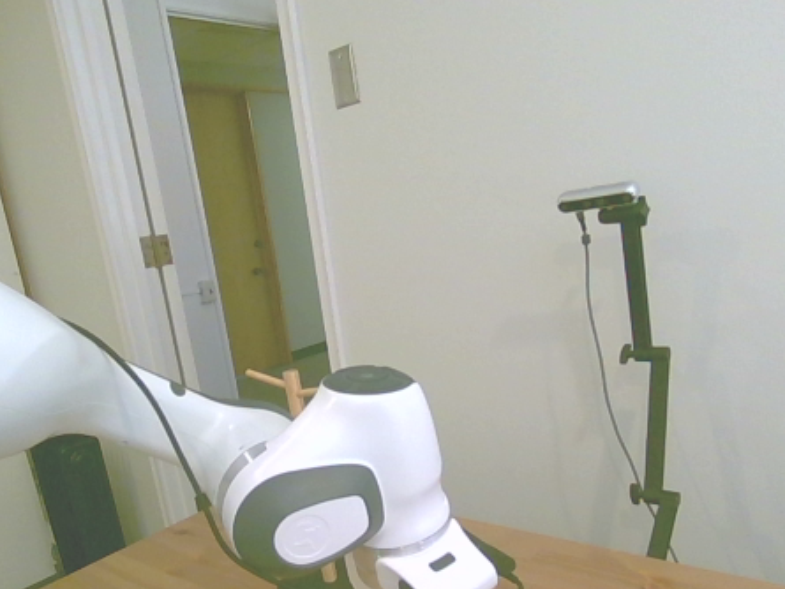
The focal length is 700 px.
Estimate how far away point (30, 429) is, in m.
0.408
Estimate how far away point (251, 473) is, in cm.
48.6
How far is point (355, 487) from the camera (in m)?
0.484
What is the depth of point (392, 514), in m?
0.524
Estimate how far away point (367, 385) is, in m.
0.499
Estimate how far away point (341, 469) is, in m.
0.487
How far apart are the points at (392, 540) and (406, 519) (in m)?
0.020
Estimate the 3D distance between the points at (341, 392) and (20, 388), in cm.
20.5
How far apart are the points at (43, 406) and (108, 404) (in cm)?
10.4
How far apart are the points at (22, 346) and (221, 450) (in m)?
0.187
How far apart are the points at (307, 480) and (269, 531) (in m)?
0.043
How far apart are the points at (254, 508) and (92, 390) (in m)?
0.140
